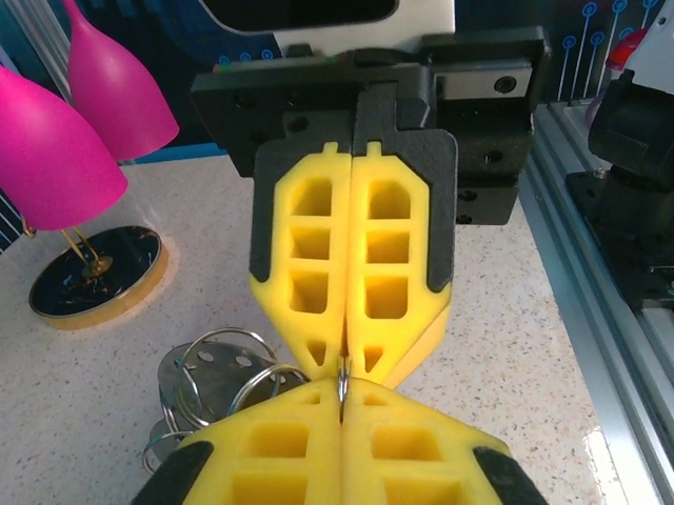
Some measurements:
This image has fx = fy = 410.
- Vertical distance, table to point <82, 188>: 16.4cm
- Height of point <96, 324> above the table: 0.0cm
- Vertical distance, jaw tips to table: 21.5cm
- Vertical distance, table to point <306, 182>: 24.7cm
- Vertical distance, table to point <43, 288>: 2.0cm
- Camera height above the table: 30.1cm
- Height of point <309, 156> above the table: 25.1cm
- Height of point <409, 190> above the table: 24.4cm
